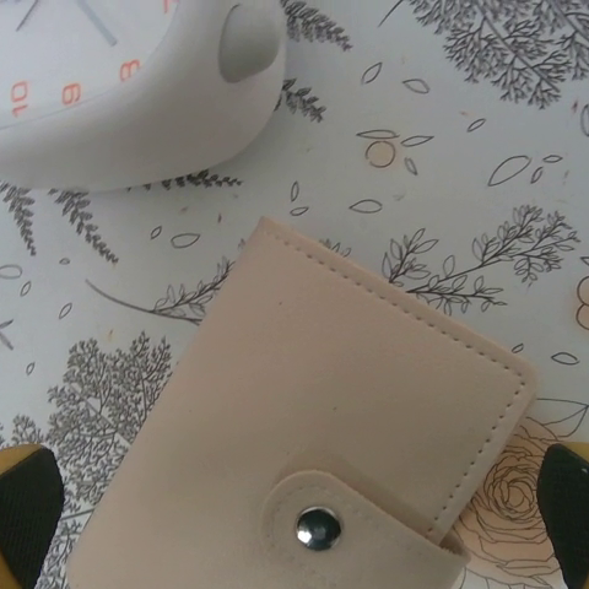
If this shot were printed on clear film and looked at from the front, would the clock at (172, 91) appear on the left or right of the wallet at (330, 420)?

left

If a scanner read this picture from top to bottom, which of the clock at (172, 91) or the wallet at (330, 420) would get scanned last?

the wallet

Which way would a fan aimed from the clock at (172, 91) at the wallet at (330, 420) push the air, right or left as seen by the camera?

right

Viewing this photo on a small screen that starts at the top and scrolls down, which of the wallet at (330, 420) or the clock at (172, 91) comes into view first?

the clock

